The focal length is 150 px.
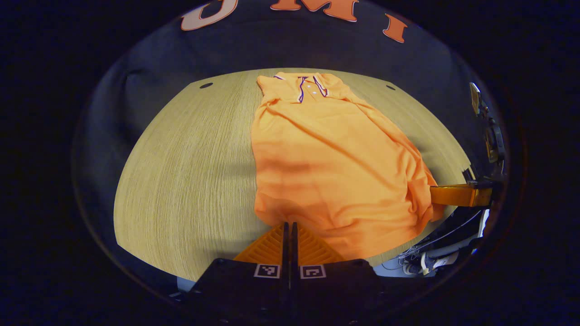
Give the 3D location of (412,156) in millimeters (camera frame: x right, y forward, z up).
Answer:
(238, 207, 22)

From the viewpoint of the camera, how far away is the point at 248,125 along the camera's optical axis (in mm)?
258

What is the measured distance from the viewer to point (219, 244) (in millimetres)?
135

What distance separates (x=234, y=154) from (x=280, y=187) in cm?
10.0

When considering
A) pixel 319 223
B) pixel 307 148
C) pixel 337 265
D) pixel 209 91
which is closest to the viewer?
pixel 337 265

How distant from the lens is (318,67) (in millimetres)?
543

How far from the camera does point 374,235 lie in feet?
0.446

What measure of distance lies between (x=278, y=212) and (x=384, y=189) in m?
0.151

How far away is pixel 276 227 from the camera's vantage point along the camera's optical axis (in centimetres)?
12.9

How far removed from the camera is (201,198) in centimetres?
17.0

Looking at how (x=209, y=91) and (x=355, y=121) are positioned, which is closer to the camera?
(x=355, y=121)

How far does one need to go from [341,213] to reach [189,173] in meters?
0.231

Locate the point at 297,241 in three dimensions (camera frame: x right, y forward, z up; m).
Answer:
(0.006, 0.105, -0.071)

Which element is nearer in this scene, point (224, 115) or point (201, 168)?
point (201, 168)

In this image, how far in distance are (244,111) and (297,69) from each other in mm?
459

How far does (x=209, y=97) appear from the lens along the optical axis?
0.354 meters

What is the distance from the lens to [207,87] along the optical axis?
41.5 centimetres

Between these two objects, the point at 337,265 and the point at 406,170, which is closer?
the point at 337,265

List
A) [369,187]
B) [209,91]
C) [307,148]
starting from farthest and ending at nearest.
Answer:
[209,91] → [307,148] → [369,187]

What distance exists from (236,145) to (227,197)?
4.03 inches

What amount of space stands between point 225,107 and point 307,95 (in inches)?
8.21

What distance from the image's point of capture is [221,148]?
22.4cm

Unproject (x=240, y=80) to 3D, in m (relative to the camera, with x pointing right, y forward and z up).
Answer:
(-0.183, 0.430, 0.365)
